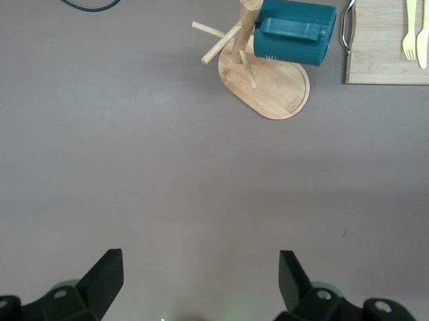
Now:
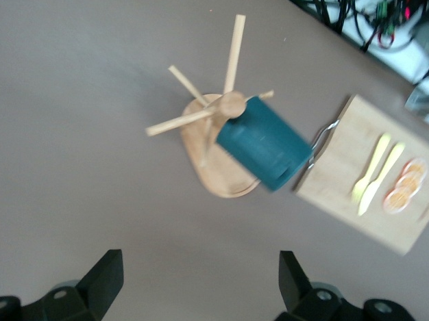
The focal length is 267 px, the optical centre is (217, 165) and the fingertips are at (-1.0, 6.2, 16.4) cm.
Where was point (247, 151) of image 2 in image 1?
[281, 33]
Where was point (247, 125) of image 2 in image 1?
[273, 16]
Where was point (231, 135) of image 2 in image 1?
[263, 31]
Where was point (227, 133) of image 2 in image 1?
[259, 35]
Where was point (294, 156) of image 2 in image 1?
[320, 20]
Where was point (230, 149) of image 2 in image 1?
[267, 49]
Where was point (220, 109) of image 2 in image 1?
[244, 10]
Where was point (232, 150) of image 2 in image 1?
[269, 48]
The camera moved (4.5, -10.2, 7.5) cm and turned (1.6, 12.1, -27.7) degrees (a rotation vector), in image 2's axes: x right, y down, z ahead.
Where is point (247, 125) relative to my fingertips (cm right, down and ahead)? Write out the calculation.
In image 1: (273, 16)
Lens distortion: small
Corrected for the turn = (273, 16) rotated by (-1.6, -12.1, 27.7) degrees = (275, 59)
Shift in y = 59 − 125 = -66 px
Pixels from centre = 59 − 165 = -106 px
Depth = (focal length × move down − pixels from centre × move ahead) / shift = (267 × (-10.2) − (-106) × 7.5) / (-66) = (-2723.4 − (-795)) / (-66) = -1928.4 / (-66) = 29.2 cm
Right of the camera = (x − centre x) × depth / focal length = (247 − 217) × 29.2 / 267 = 3.3 cm
Down from the camera = (y − centre y) × depth / focal length = (125 − 165) × 29.2 / 267 = -4.4 cm
Offset = (right, down, depth) − fingertips = (3.3, -4.4, 29.2) − (-1.0, 6.2, 16.4) = (4.3, -10.6, 12.8) cm
Is that point where the fingertips would close? no
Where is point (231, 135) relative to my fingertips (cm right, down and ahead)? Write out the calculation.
In image 1: (263, 31)
Lens distortion: small
Corrected for the turn = (263, 31) rotated by (-1.6, -12.1, 27.7) degrees = (260, 66)
Shift in y = 66 − 135 = -69 px
Pixels from centre = 66 − 165 = -99 px
Depth = (focal length × move down − pixels from centre × move ahead) / shift = (267 × (-10.2) − (-99) × 7.5) / (-69) = (-2723.4 − (-742.5)) / (-69) = -1980.9 / (-69) = 28.7 cm
Right of the camera = (x − centre x) × depth / focal length = (231 − 217) × 28.7 / 267 = 1.5 cm
Down from the camera = (y − centre y) × depth / focal length = (135 − 165) × 28.7 / 267 = -3.2 cm
Offset = (right, down, depth) − fingertips = (1.5, -3.2, 28.7) − (-1.0, 6.2, 16.4) = (2.5, -9.4, 12.3) cm
Is that point where the fingertips would close? no
